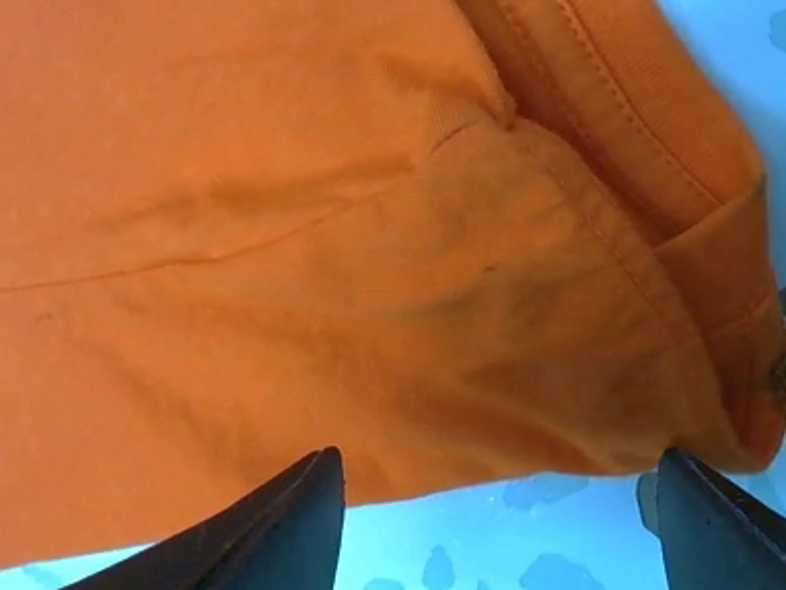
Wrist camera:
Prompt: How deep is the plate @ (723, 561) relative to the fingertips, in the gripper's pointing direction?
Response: I can't tell, because I don't see any plate.

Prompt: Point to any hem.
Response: (511, 385)

